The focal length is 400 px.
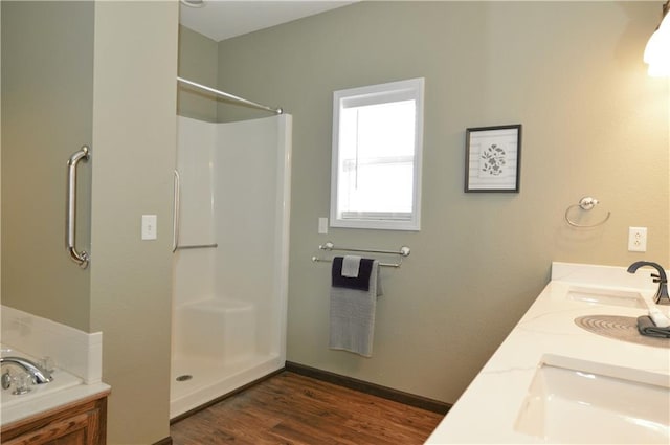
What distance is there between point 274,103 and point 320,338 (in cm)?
178

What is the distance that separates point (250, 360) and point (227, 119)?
1.93 meters

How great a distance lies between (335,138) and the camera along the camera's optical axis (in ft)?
8.89

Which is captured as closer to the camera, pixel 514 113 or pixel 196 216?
pixel 514 113

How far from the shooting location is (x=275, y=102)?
3.02 meters

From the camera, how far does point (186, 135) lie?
310 cm

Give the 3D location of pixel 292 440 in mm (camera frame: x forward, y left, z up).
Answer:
(2049, 218, -1121)

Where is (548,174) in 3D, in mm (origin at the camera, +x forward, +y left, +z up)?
(2064, -1106, 250)

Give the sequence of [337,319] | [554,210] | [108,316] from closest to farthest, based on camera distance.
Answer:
1. [108,316]
2. [554,210]
3. [337,319]

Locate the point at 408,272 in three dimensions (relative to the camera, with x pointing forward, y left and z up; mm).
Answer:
(2471, -458, -312)

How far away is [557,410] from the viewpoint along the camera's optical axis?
2.89 feet

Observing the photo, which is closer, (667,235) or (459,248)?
(667,235)

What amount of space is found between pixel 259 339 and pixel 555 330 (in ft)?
7.55

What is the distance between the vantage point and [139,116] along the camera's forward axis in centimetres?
176

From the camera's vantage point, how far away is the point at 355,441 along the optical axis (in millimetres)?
2061

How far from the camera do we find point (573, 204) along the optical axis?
201cm

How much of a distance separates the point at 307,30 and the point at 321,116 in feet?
2.13

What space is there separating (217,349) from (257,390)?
481mm

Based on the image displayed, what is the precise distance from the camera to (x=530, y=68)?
6.91ft

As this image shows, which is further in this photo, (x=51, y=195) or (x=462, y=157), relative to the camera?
(x=462, y=157)

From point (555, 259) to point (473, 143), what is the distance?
0.75m

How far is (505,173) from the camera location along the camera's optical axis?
2.17m

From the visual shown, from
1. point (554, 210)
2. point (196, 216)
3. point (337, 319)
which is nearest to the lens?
point (554, 210)
